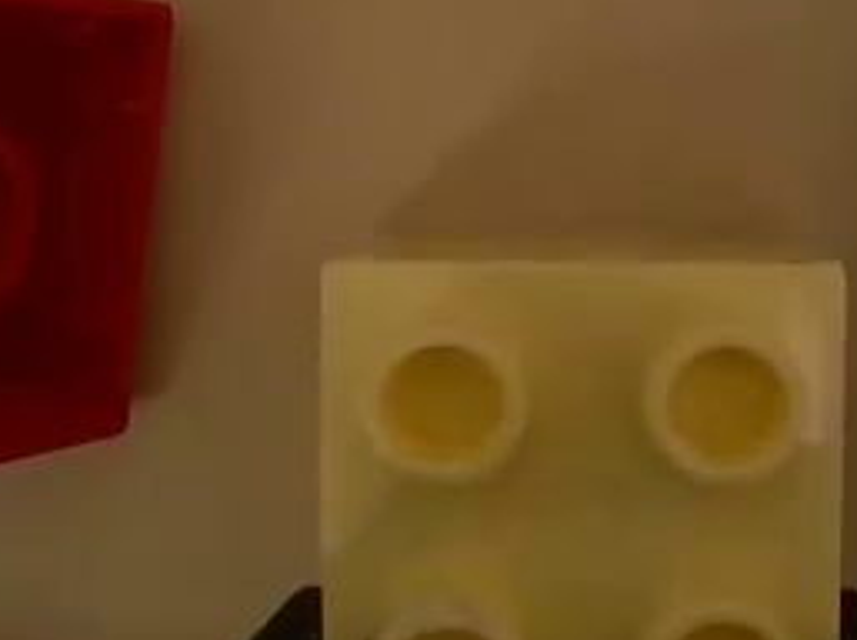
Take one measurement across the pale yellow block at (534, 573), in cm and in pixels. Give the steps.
Physical span ≈ 3.2 cm
Opposite edges: (325, 573), (838, 573)
Span in pixels = 838 − 325 = 513 px
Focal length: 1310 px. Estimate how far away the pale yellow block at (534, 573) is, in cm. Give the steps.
Distance = focal length × physical span / span in pixels = 1310 × 3.2 / 513 = 8.2 cm
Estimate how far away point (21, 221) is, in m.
0.086
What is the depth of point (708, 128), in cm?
10.1
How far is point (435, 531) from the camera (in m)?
0.081
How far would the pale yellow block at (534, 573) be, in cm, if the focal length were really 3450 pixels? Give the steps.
Distance = focal length × physical span / span in pixels = 3450 × 3.2 / 513 = 21.5 cm
